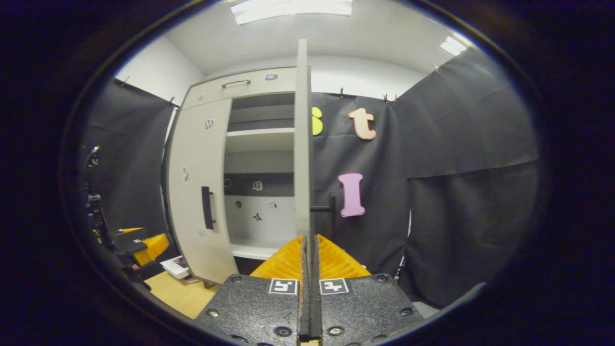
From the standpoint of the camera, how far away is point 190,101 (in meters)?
0.42

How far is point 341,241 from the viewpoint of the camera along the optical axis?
0.94 meters

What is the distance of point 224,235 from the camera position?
404mm

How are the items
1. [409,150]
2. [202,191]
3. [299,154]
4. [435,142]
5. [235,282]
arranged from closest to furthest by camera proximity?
[235,282] → [299,154] → [202,191] → [435,142] → [409,150]

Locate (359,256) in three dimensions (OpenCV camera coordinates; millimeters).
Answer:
(366, 650, 930)

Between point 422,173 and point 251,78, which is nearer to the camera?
point 251,78

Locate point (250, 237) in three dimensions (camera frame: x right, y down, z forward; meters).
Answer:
(-0.289, 0.339, 0.671)

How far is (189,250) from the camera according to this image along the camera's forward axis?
1.298 feet

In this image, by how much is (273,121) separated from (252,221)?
53.9cm

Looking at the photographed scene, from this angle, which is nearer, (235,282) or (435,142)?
(235,282)

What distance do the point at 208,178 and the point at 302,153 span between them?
15.71 inches

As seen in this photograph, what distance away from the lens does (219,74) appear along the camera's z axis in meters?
0.44

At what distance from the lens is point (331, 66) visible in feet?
3.44

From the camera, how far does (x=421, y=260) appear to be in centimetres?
70.6

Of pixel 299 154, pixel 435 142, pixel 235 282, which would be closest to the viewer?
pixel 235 282

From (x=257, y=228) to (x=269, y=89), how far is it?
66.8 cm

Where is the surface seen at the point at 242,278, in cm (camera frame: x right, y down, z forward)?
(-3.6, 6.3, 6.1)

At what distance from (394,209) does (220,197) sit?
3.335ft

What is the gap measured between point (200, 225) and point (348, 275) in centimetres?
52.2

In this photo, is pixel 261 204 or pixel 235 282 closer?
pixel 235 282

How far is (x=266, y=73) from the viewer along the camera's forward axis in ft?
1.44

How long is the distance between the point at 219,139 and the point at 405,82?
1652 millimetres

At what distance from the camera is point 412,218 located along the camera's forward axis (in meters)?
0.88
